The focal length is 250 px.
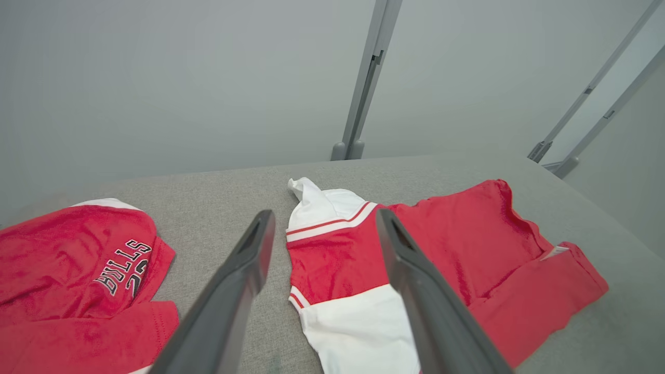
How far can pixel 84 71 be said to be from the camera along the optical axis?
44.0 centimetres

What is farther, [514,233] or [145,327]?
[514,233]

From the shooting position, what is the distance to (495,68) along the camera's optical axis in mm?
787

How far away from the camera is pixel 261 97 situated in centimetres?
59.8

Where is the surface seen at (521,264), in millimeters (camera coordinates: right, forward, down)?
(268, 355, 92)

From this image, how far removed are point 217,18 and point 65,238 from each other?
437 mm

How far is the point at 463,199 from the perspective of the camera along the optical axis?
1.443ft

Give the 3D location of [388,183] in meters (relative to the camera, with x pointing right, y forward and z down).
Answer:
(0.101, 0.456, -0.029)

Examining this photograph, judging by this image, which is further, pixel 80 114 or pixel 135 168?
pixel 135 168

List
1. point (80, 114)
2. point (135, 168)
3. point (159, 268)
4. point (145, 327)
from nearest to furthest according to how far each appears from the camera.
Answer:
point (145, 327) → point (159, 268) → point (80, 114) → point (135, 168)

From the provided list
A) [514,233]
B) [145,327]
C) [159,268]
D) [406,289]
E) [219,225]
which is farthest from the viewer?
[514,233]

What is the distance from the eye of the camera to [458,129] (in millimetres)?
930

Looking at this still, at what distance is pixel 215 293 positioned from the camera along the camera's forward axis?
0.071 m

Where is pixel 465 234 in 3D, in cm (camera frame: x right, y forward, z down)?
(20.0, 38.2, 5.3)

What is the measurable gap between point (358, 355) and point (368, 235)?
0.486 feet

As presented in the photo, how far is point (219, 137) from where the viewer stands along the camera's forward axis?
630 mm

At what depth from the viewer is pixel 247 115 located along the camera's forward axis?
61.4 centimetres

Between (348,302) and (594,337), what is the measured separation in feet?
1.114

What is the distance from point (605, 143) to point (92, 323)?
1559 millimetres

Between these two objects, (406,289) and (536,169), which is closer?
(406,289)

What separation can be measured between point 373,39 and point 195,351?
0.702m

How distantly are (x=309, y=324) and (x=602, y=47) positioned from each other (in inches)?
54.14

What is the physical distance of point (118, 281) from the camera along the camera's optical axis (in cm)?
24.6
